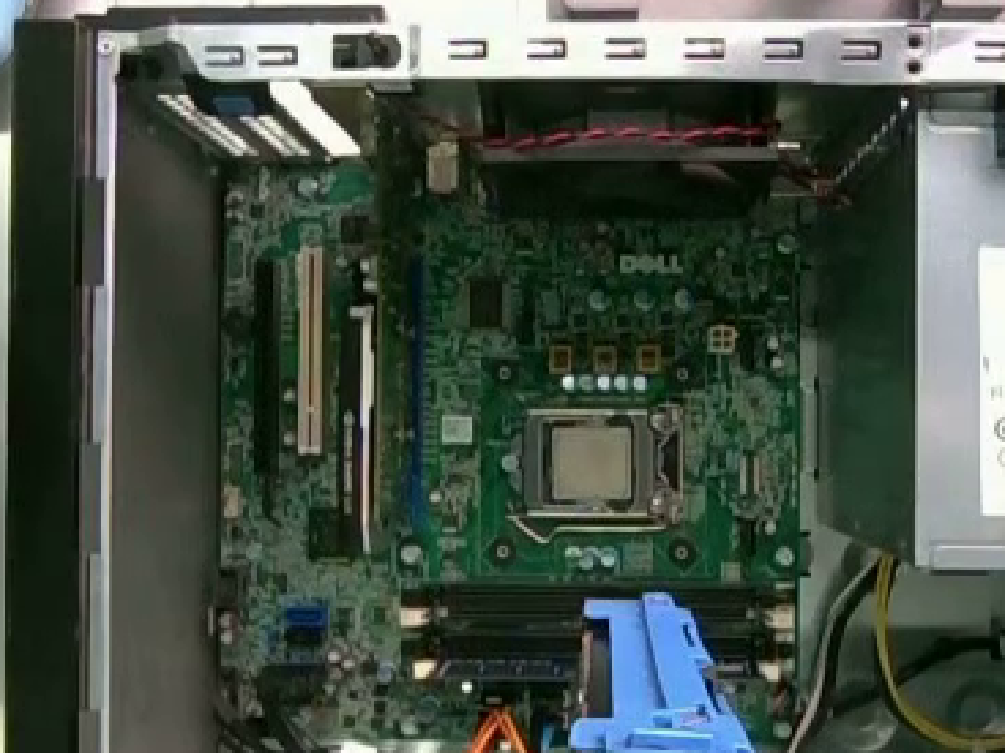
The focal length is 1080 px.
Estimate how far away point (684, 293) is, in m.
0.447
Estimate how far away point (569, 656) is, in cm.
44.4
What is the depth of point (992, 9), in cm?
42.7
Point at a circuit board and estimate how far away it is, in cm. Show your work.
Pixel: (479, 399)
Opposite edges: (222, 448), (799, 460)
Apparent span = sqrt((799 - 222)**2 + (460 - 448)**2) = 577 px
True span ~ 24.1 cm
Depth = focal length * true span / apparent span = 1080 * 24.1 / 577 = 45.1 cm
